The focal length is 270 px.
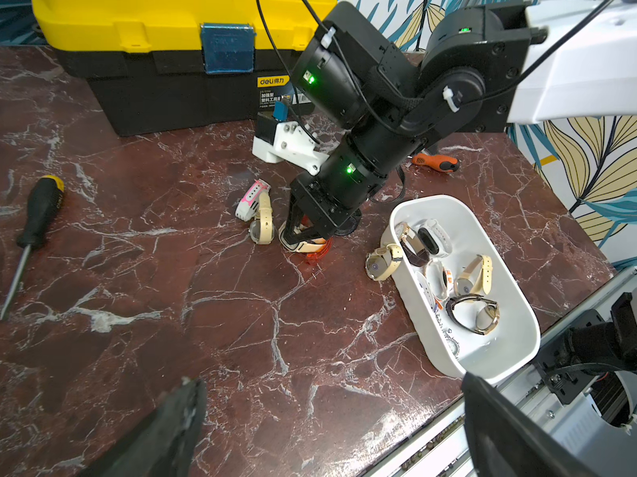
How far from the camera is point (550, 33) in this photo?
15.1cm

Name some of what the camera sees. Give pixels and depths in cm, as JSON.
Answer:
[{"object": "storage box", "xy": [505, 346], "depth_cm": 37.7}]

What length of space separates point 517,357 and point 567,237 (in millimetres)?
385

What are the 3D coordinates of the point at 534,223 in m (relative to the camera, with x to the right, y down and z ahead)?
(0.465, -0.031, 0.548)

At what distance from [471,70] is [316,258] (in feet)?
0.92

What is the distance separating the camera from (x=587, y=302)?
0.48m

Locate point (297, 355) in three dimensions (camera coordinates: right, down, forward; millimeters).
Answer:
(-25, 136, 333)

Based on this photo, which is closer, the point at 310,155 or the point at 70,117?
the point at 310,155

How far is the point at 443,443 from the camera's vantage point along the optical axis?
1.063 ft

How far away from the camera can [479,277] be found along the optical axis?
38.5 centimetres

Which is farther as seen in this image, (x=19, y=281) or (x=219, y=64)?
(x=219, y=64)

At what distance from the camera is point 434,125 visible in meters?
0.19

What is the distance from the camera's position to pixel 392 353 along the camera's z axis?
1.180 ft

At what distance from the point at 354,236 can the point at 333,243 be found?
0.135ft

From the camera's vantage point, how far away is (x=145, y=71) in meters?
0.34

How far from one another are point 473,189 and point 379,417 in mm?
457

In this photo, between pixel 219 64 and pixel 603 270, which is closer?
pixel 219 64

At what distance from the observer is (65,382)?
10.94 inches
